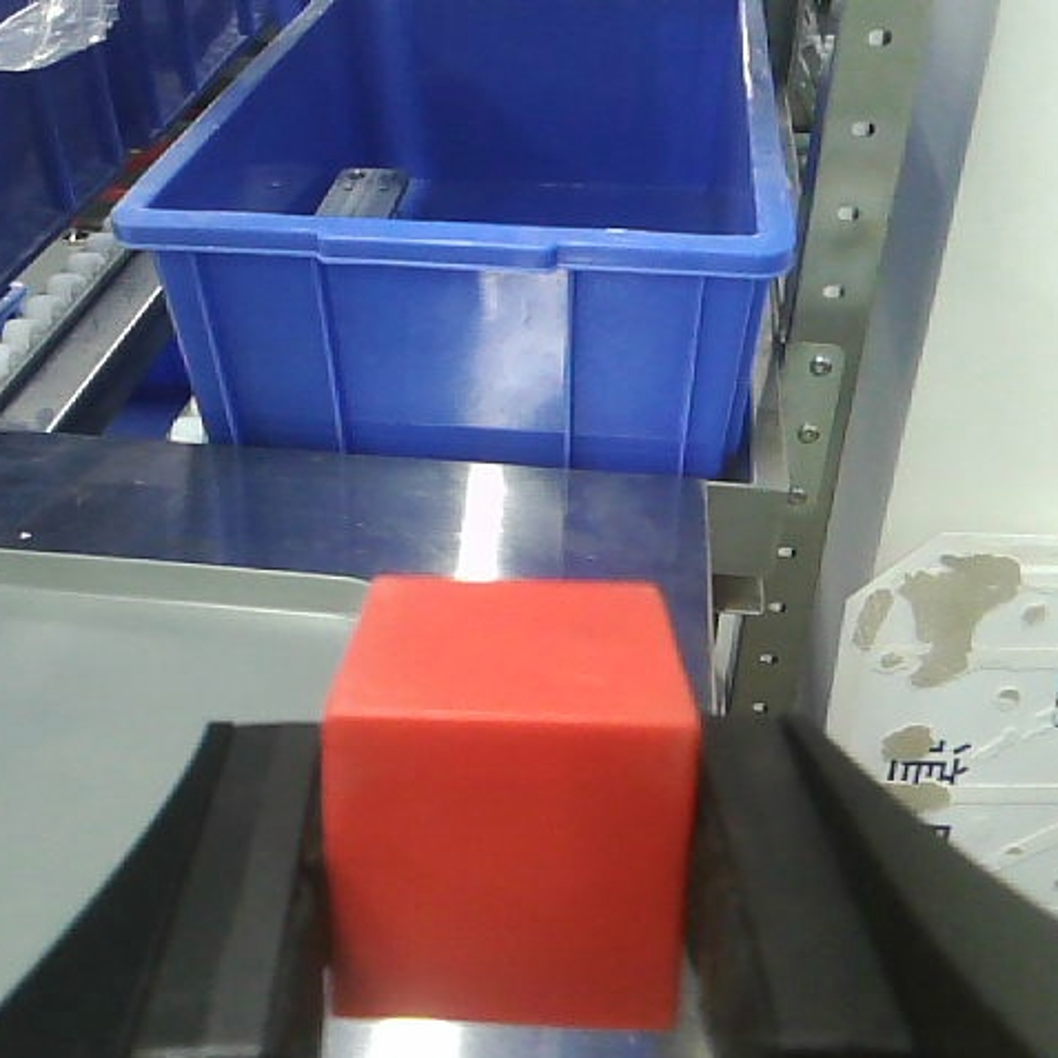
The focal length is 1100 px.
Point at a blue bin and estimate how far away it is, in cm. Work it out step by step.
Location: (555, 304)
Opposite edges: (123, 238), (792, 238)
Size in pixels = 792 − 123 = 669 px
Real size ≈ 33.3 cm
Depth = focal length × real size / size in pixels = 1100 × 33.3 / 669 = 54.8 cm
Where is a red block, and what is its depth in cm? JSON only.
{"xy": [511, 753], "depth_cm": 9.9}
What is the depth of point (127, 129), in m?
1.00
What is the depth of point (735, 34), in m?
0.81
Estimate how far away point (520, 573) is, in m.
0.53
